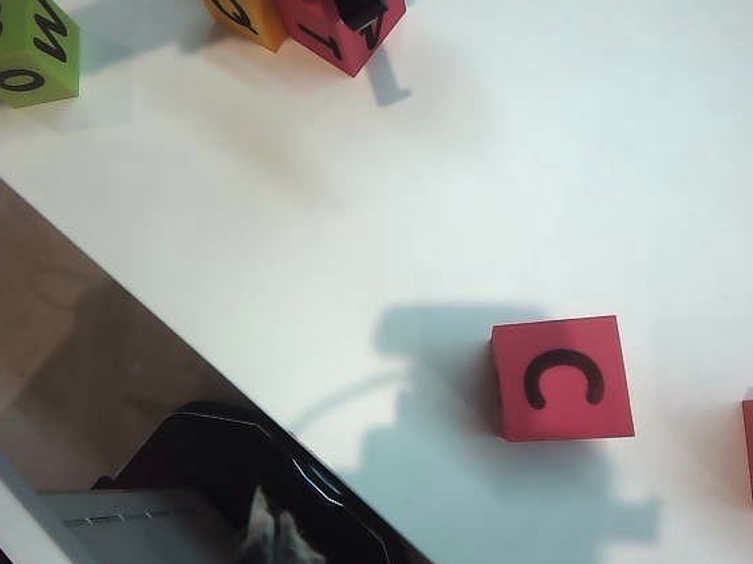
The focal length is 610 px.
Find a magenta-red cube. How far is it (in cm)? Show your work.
Location: (560, 369)
Edges: (499, 386), (624, 375)
Size in pixels = √((624 − 499)² + (386 − 375)²) = 125 px
Physical size ≈ 5.1 cm
Distance = focal length × physical size ÷ size in pixels = 610 × 5.1 ÷ 125 = 24.9 cm
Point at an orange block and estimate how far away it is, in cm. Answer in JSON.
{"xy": [239, 4], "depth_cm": 34.1}
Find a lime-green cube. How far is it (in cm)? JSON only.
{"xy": [19, 40], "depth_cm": 35.8}
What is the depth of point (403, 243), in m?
0.338
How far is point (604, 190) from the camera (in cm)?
32.0
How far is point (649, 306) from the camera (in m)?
0.305
